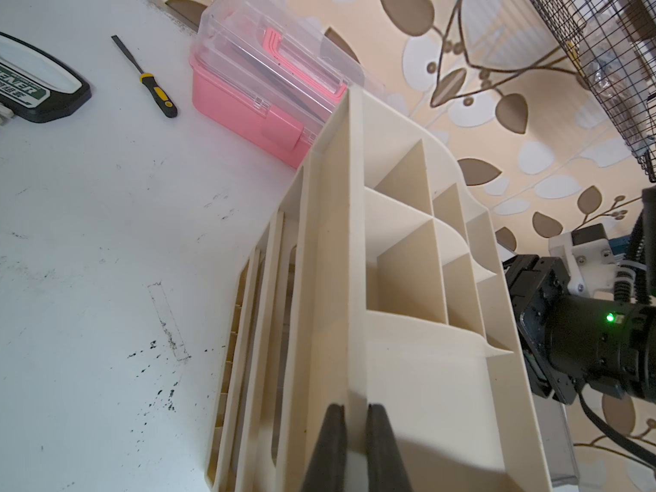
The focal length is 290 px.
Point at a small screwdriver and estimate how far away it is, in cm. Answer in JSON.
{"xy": [168, 108], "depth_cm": 38.4}
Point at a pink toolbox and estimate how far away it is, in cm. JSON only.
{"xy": [274, 74], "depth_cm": 37.2}
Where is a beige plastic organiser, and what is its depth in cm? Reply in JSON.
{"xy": [374, 314], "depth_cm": 12.8}
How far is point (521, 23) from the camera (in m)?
0.416
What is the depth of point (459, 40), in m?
0.445
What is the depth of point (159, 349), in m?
0.299
